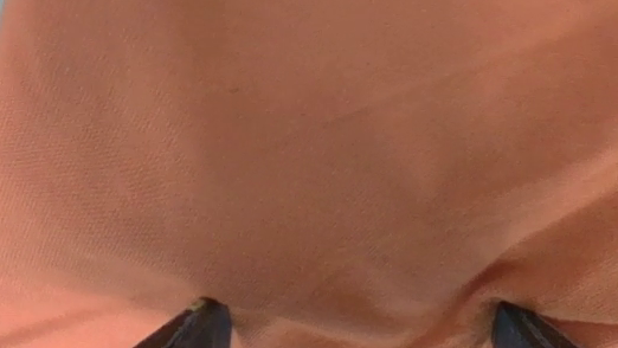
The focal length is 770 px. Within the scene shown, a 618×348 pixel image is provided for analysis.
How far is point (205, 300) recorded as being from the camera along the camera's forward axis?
0.143m

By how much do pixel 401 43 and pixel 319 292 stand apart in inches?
1.98

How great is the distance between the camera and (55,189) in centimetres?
13.1

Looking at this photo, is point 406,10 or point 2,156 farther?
point 2,156

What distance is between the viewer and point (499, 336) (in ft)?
0.456

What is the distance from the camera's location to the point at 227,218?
133 mm

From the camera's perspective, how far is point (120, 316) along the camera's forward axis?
151mm

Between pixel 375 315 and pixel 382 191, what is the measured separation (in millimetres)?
27

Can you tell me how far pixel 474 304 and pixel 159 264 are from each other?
0.191 ft

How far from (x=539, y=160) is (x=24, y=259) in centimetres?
9.3

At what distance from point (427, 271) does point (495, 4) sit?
0.166 ft

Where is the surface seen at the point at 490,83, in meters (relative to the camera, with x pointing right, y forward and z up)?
(0.027, 0.114, 0.013)

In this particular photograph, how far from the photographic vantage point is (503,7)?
4.22 inches

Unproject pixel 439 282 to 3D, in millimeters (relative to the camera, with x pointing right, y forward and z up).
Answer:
(24, 138, -20)

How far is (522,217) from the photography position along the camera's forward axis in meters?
0.128

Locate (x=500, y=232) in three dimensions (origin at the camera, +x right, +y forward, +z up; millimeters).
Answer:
(33, 131, -10)

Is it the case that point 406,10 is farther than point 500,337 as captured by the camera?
No

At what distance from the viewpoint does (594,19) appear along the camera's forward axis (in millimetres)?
107

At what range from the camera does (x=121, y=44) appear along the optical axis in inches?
4.52

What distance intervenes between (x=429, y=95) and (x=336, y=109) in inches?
0.56

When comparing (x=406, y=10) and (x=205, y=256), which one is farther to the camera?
(x=205, y=256)
